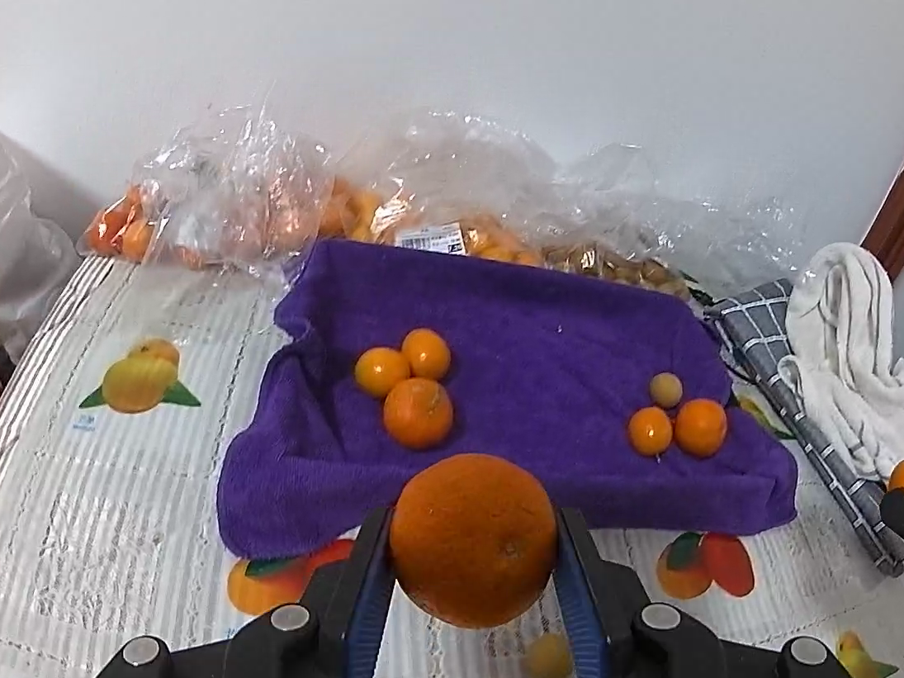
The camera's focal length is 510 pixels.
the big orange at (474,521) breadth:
36 mm.
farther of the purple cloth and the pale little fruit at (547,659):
The purple cloth.
